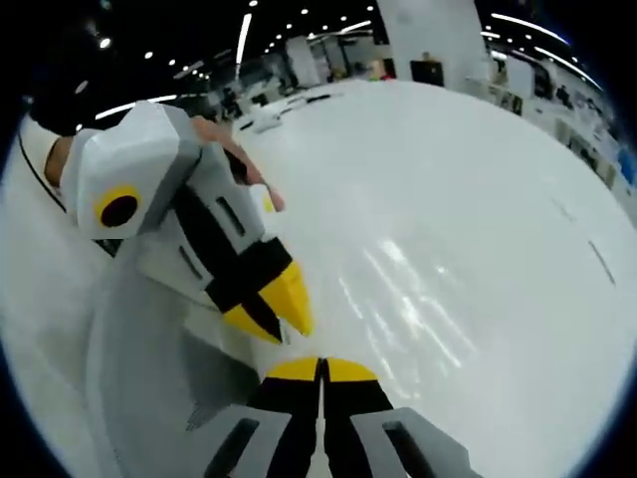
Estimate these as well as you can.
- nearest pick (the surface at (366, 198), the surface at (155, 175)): surface at (155, 175)
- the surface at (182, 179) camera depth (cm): 9.9
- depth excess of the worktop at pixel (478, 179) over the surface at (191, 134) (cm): 19.5
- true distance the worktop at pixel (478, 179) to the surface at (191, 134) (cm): 41.2
